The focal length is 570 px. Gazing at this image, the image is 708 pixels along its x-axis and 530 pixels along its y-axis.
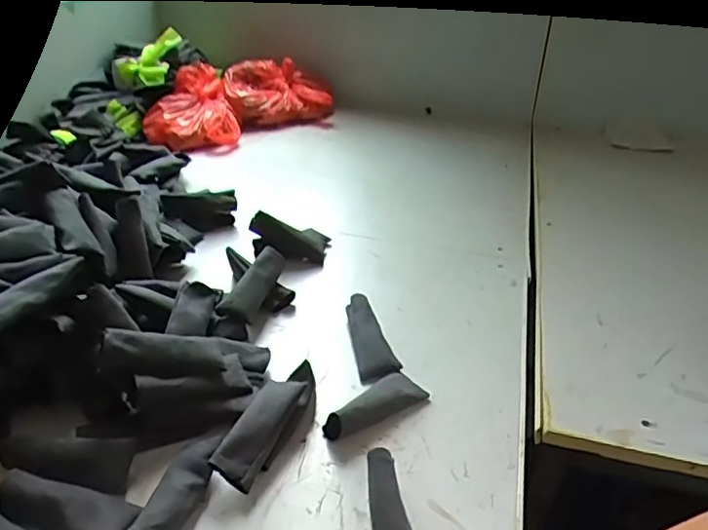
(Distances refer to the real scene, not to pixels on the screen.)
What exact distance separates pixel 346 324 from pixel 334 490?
217 mm

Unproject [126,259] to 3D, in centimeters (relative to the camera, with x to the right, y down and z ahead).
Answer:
(-27.1, -0.6, 68.1)

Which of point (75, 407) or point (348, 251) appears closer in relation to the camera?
point (75, 407)

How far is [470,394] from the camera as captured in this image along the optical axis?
567 mm

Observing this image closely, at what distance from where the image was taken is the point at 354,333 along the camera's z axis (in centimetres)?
61.3

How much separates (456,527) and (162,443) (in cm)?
25.9

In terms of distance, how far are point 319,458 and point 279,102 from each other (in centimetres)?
82.8

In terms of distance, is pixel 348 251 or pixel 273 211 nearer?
pixel 348 251

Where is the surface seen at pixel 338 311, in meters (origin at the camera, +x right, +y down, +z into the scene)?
(-0.018, 0.055, 0.684)

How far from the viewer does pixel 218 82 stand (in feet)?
3.751

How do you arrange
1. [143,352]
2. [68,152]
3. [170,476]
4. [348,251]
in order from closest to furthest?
1. [170,476]
2. [143,352]
3. [348,251]
4. [68,152]

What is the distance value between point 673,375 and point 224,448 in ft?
1.464

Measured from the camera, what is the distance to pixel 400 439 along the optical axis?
520 mm

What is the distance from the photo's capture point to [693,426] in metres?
0.537

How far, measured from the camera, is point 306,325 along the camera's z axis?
668 millimetres

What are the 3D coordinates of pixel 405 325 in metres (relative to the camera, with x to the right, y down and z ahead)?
(0.058, 0.069, 0.647)

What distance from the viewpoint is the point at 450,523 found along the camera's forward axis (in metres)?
0.450

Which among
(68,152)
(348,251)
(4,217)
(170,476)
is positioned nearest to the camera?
(170,476)

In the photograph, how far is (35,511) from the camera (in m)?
0.431

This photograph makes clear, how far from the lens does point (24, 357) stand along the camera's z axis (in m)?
0.488

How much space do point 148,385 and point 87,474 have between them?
8.3 cm

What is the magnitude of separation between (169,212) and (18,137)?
0.331 m
